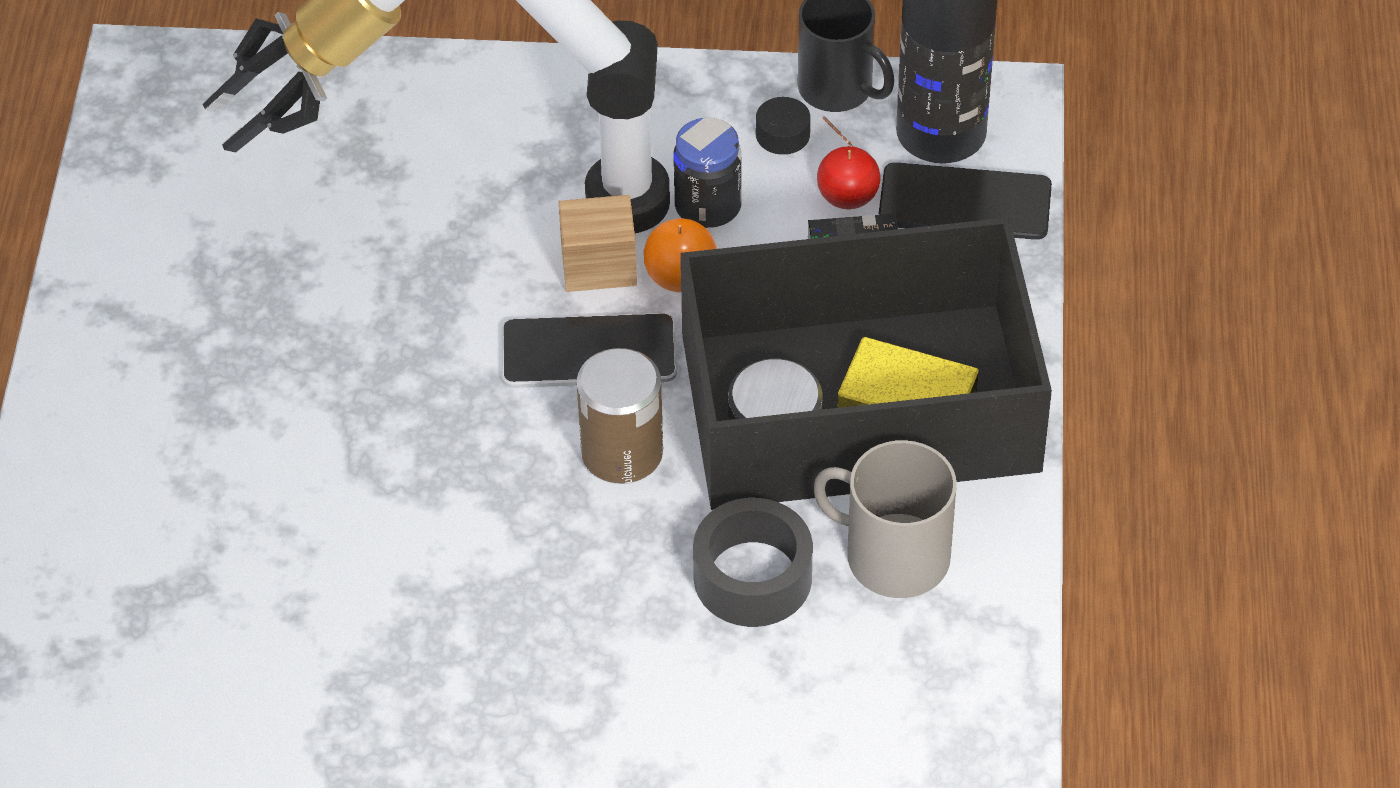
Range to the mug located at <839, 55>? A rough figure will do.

Roughly 11ft.

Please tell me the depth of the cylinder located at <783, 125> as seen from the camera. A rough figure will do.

It's roughly 11ft from the lens.

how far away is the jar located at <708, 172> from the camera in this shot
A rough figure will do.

11ft from the camera.

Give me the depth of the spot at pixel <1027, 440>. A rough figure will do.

Depth: 10ft.

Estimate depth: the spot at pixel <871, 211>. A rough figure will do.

That's 11ft.

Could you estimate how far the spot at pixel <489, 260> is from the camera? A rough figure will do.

It's about 11ft away.

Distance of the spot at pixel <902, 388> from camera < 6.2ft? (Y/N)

N

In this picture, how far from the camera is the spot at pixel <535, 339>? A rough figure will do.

I'd estimate 11ft.

